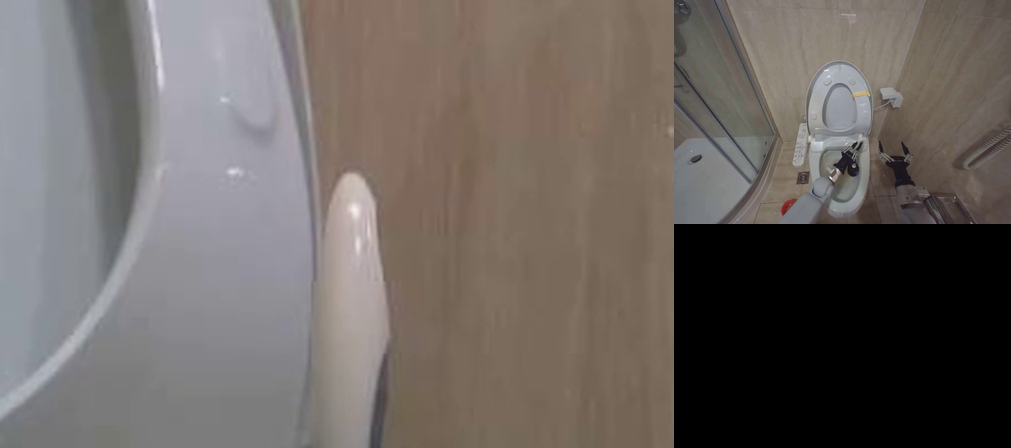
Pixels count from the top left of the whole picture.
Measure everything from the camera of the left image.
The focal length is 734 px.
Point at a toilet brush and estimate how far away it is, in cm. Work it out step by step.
Location: (348, 359)
Endpoints: (312, 369), (389, 374)
Apparent size = √((389 − 312)² + (374 − 369)²) = 77 px
True size ≈ 2.1 cm
Distance = focal length × true size ÷ apparent size = 734 × 2.1 ÷ 77 = 20.0 cm
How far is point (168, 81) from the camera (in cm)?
29.7
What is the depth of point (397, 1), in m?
0.739
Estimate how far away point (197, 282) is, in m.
0.281
